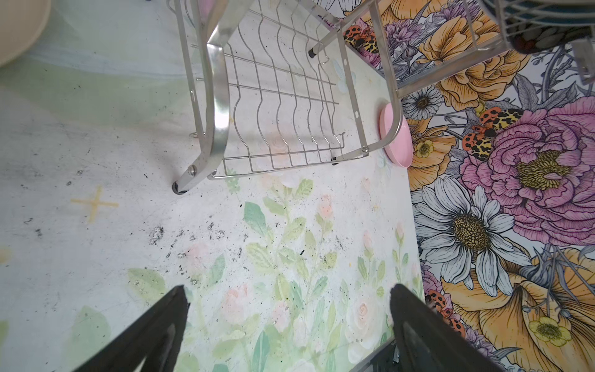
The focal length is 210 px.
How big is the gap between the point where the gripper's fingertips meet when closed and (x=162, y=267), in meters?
0.189

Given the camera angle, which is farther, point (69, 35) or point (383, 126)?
point (383, 126)

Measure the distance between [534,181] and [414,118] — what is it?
1.239ft

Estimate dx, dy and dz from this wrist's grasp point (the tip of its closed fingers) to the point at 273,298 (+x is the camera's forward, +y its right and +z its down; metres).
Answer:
(0.209, -0.023, 0.110)

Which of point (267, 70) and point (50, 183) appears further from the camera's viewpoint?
point (267, 70)

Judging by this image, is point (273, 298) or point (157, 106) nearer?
point (157, 106)

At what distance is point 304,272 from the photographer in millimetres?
348

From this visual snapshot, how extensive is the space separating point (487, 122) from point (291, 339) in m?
0.792

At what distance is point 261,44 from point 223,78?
28.3 cm

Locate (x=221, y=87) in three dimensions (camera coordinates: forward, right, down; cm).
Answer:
(13.4, -4.4, -5.5)

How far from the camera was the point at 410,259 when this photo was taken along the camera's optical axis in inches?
24.65

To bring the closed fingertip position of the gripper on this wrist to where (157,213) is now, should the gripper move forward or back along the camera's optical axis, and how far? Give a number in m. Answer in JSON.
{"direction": "forward", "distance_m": 0.133}

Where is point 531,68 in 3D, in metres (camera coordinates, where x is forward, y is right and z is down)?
(0.584, 0.675, -0.289)

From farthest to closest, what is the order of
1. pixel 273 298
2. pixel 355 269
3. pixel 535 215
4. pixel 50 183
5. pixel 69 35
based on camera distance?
pixel 535 215 → pixel 355 269 → pixel 273 298 → pixel 69 35 → pixel 50 183

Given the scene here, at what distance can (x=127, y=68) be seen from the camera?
9.10 inches

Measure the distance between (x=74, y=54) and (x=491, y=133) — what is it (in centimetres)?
92.7

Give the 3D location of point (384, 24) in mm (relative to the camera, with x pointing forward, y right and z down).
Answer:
(576, 261, -397)

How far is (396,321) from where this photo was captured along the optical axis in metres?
0.093

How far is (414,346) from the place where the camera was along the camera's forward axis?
8.1cm

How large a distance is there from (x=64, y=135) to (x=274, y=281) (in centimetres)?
28.1

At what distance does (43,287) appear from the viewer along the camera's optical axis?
0.552 ft

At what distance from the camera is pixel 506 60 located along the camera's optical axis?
62.4cm

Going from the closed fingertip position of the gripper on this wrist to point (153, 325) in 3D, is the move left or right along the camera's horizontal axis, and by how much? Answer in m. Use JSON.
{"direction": "left", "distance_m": 0.045}

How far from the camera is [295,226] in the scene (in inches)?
13.86

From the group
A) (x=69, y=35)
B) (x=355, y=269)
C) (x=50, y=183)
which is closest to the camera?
(x=50, y=183)

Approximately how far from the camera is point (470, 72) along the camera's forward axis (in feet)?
2.251

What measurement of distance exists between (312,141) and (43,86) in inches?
13.84
